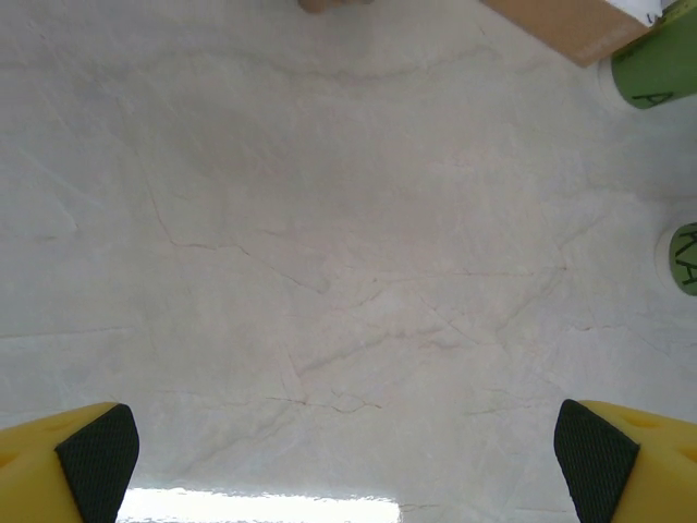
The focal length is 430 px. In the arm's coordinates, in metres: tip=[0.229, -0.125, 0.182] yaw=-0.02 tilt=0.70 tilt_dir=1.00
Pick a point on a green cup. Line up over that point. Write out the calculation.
Green cup: at (651, 73)
Spot straight below the gripper: (227, 358)
Offset right in the picture: about 0.320 m
Offset up in the picture: about 0.217 m
Picture right, in the arm's axes = (cos(yaw), sin(yaw)) = (cos(-0.02), sin(-0.02)) = (1.000, -0.020)
Picture up, in the arm's axes = (-sin(yaw), cos(yaw)) = (0.020, 1.000)
Move = offset right * picture right + offset up * picture up = 0.320 * (1.000, -0.020) + 0.217 * (0.020, 1.000) = (0.324, 0.211) m
New position = tip + move = (0.229, -0.125) + (0.324, 0.211) = (0.553, 0.086) m
Distance to move = sqrt(0.324^2 + 0.211^2) = 0.387 m
Already lined up (within 0.02 m)? 0.387 >= 0.02, so no
